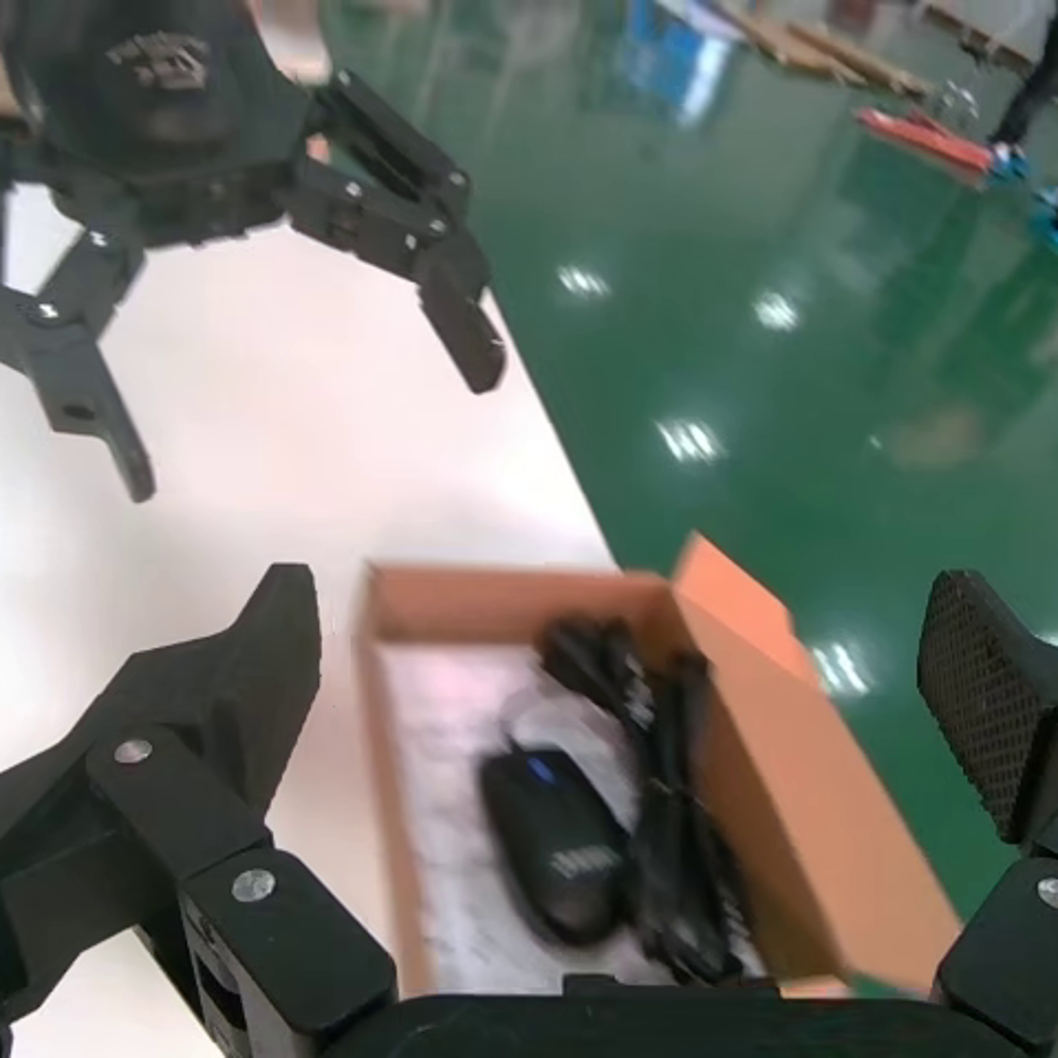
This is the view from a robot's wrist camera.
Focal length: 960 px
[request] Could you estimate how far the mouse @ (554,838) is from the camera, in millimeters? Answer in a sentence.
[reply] The distance between the lens and the mouse @ (554,838) is 436 mm.
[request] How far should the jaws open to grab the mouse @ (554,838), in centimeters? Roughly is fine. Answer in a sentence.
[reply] The estimated width of the mouse @ (554,838) is 6 cm.
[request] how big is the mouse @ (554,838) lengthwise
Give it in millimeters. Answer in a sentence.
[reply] Based on the photo, the length of the mouse @ (554,838) is estimated at 97 mm.
